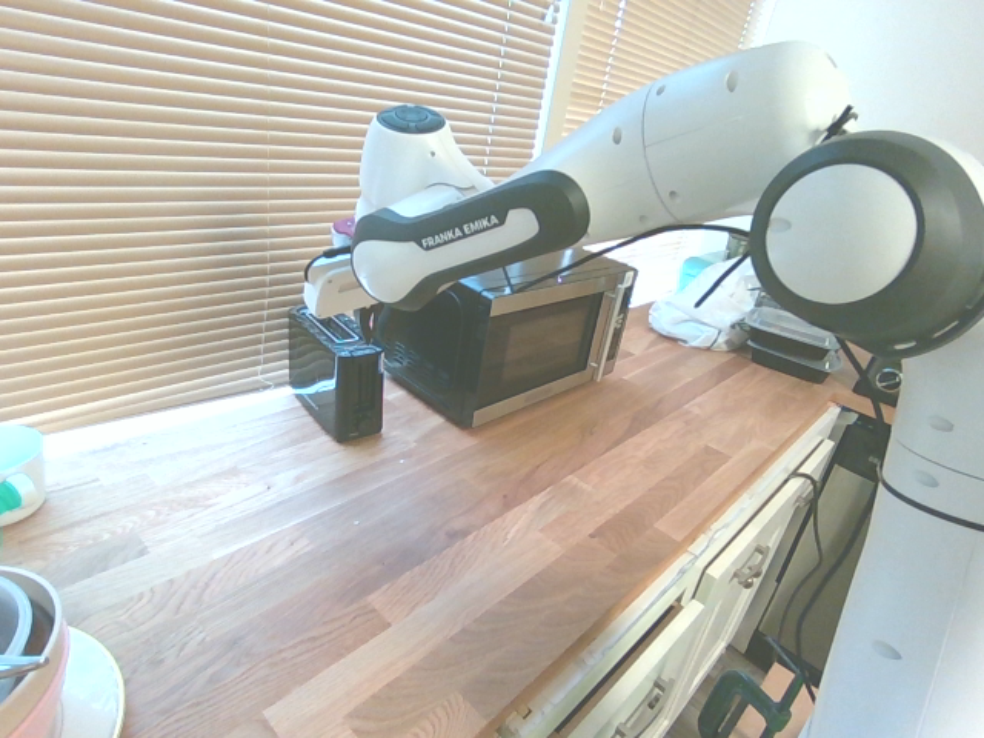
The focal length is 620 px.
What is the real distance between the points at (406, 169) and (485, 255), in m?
0.170
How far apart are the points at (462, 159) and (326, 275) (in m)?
0.204
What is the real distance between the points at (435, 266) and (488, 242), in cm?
6.2
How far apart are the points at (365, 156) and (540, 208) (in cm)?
25.6
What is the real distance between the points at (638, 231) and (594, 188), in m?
0.051
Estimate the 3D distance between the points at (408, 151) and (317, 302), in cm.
21.7
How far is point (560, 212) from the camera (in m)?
0.450
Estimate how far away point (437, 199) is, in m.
0.587
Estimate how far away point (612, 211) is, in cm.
45.2
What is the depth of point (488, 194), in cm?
47.8
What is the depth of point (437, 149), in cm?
59.8
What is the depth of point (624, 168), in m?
0.433
